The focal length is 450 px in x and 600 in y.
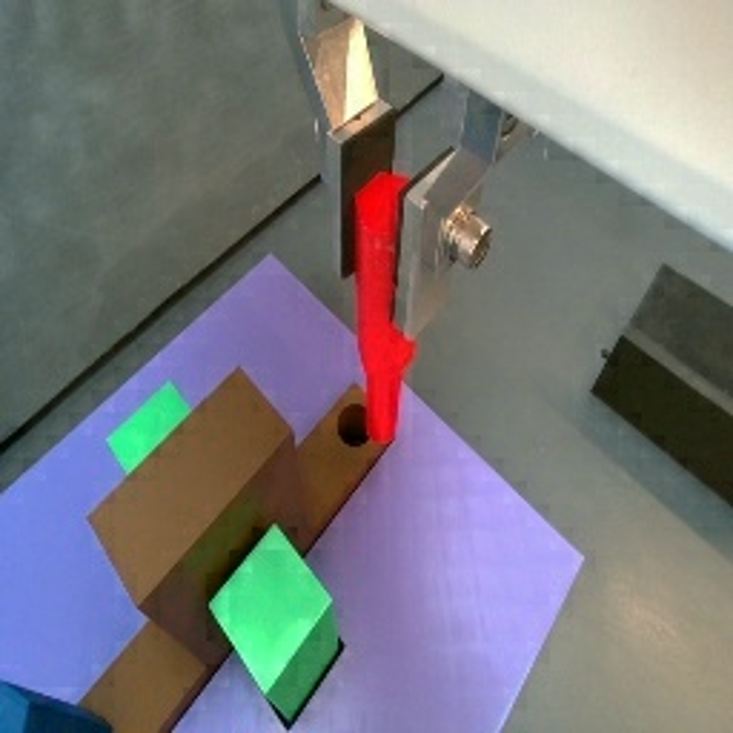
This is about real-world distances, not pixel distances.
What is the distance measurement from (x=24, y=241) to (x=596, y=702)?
403mm

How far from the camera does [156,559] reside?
13.1 cm

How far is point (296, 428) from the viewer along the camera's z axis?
0.242 meters

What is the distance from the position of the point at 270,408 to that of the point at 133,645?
0.336ft

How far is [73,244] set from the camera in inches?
12.30

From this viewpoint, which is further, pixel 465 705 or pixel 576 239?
pixel 576 239

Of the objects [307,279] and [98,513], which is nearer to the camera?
[98,513]

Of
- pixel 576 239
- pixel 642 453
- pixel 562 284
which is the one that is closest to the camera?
pixel 642 453

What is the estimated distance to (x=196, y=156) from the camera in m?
0.356

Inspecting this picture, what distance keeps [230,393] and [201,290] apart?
228 millimetres

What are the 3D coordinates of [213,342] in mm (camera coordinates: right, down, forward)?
(-87, -12, 269)

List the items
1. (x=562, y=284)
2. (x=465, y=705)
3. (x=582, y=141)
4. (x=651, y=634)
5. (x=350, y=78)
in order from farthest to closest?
1. (x=562, y=284)
2. (x=651, y=634)
3. (x=465, y=705)
4. (x=350, y=78)
5. (x=582, y=141)

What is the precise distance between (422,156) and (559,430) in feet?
0.807

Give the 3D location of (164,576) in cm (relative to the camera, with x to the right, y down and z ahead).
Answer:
(-5.6, 4.5, 12.9)

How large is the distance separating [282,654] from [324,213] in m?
0.315

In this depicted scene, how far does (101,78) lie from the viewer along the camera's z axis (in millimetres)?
319

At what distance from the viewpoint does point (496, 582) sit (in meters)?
0.204

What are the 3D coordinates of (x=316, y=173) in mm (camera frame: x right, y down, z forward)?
(-38, -136, 414)

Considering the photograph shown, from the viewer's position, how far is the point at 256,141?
0.382 m

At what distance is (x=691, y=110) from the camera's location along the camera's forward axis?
2.16 inches

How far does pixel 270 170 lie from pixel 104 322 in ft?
0.539

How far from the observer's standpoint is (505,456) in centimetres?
29.3
